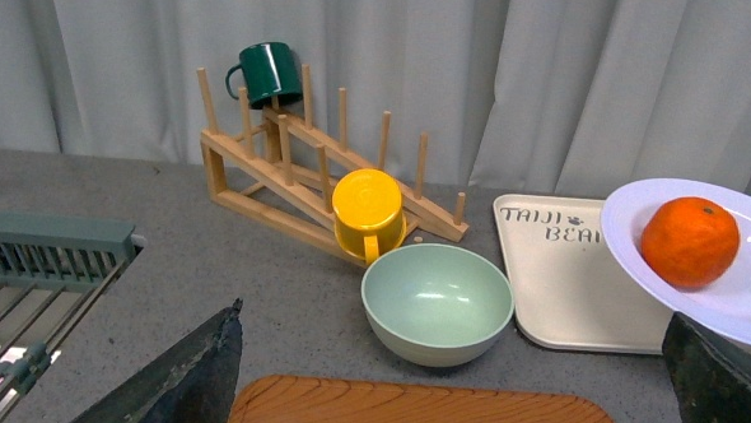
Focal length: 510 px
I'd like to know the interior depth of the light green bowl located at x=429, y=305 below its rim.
51 mm

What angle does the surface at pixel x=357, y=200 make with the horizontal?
38°

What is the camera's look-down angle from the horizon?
31°

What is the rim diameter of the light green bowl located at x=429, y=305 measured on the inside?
131 mm

